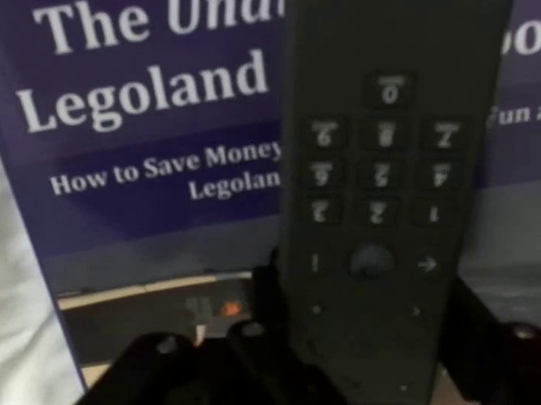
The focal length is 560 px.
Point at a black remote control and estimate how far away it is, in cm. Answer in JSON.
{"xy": [383, 197], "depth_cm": 13.1}
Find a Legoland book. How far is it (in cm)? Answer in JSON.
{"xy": [139, 122], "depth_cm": 14.3}
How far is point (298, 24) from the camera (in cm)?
11.4
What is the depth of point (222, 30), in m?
0.136
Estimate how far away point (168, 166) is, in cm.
14.9
